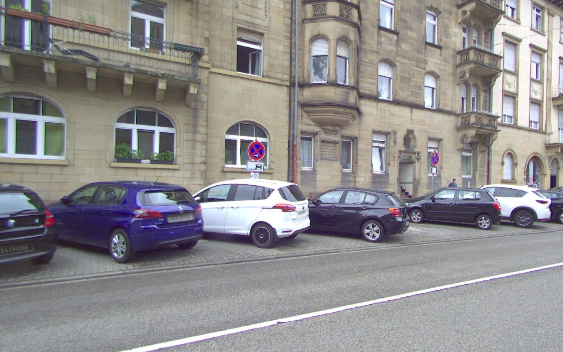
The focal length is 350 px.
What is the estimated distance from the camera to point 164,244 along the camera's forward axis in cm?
831

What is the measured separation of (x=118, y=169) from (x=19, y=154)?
2.66 metres

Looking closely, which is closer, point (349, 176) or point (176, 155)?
point (176, 155)

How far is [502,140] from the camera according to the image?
23.2 metres

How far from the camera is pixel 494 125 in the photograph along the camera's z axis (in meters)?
22.8

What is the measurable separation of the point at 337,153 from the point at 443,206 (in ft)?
18.1

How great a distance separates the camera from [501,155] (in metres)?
23.3

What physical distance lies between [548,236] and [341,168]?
8876 millimetres

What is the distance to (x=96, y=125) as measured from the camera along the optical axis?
38.8 ft

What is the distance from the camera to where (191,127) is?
13.2 m

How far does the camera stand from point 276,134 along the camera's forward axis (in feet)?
50.1

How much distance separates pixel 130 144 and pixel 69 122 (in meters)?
1.83

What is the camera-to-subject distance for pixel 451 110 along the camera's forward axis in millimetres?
20517

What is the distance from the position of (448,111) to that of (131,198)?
19325mm

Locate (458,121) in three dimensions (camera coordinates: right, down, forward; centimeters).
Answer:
(1081, -322, 2074)

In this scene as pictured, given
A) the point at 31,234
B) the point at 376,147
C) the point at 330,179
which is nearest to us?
the point at 31,234

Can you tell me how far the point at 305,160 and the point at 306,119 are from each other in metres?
1.82

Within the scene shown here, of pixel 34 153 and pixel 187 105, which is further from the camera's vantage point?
pixel 187 105

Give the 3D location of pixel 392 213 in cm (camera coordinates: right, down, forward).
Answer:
(302, 97, 932)

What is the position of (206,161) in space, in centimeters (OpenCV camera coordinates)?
(-287, -53, 1386)

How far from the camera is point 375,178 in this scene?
58.8 feet

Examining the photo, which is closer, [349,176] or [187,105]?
[187,105]

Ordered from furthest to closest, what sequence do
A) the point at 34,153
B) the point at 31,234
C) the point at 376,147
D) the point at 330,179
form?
the point at 376,147
the point at 330,179
the point at 34,153
the point at 31,234
